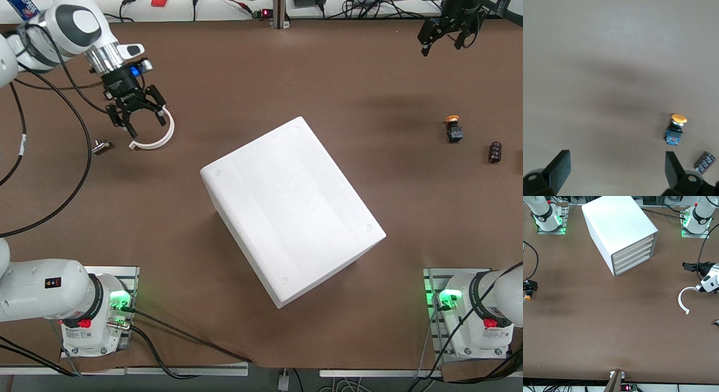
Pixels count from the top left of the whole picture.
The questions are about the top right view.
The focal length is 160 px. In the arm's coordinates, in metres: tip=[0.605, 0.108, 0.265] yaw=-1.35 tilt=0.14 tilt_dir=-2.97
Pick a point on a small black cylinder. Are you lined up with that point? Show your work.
Small black cylinder: pixel (704, 162)
Where the gripper would land: (625, 93)
Offset right in the picture ≈ 0.220 m
Offset up in the picture ≈ -0.200 m
Picture right, in the arm's axes = (cos(yaw), sin(yaw)) = (cos(-1.35), sin(-1.35)) = (0.219, -0.976)
Picture up, in the arm's axes = (-sin(yaw), cos(yaw)) = (0.976, 0.219)
Move = offset right · picture right + offset up · picture up = 0.220 · (0.219, -0.976) + (-0.200) · (0.976, 0.219) = (-0.147, -0.259) m
Goal = tip + move = (0.605, 0.108) + (-0.147, -0.259) = (0.458, -0.151) m
Distance to move = √((-0.147)² + (-0.259)²) = 0.298 m
Lined up (within 0.02 m)? 0.298 ≥ 0.02, so no
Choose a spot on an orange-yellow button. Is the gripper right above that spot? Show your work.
Orange-yellow button: pixel (676, 129)
Where the gripper would land: (625, 93)
Offset right in the picture ≈ 0.131 m
Offset up in the picture ≈ -0.093 m
Picture right, in the arm's axes = (cos(yaw), sin(yaw)) = (cos(-1.35), sin(-1.35)) = (0.219, -0.976)
Picture up, in the arm's axes = (-sin(yaw), cos(yaw)) = (0.976, 0.219)
Move = offset right · picture right + offset up · picture up = 0.131 · (0.219, -0.976) + (-0.093) · (0.976, 0.219) = (-0.062, -0.148) m
Goal = tip + move = (0.605, 0.108) + (-0.062, -0.148) = (0.543, -0.040) m
Distance to move = √((-0.062)² + (-0.148)²) = 0.160 m
Lined up (within 0.02 m)? 0.160 ≥ 0.02, so no
